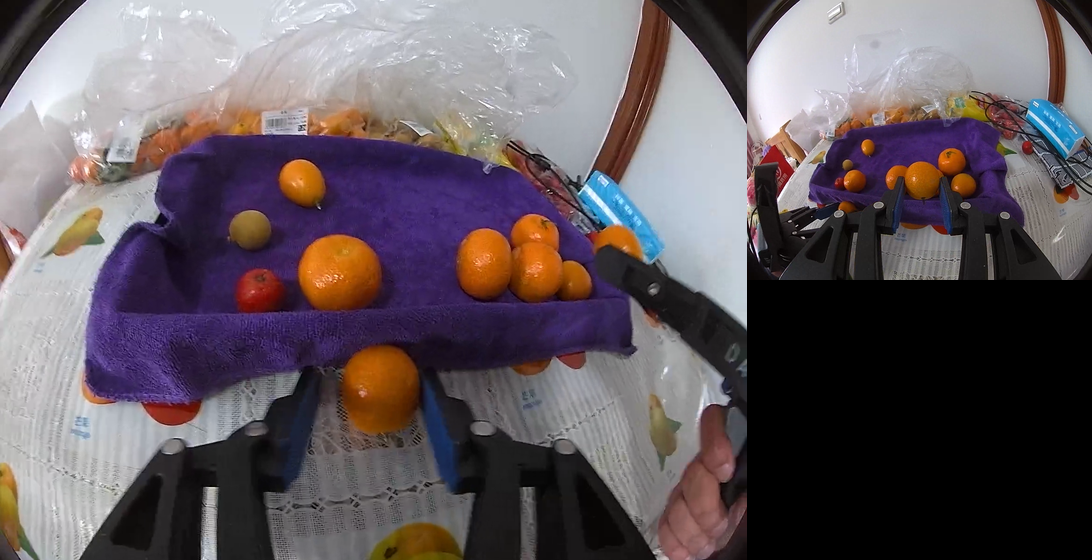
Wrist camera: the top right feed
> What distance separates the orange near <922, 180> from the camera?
105 mm
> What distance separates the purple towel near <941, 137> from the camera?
294 mm
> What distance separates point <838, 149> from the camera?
289 mm
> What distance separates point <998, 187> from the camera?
141 mm
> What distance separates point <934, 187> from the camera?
107 mm
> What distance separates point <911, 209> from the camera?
148 mm
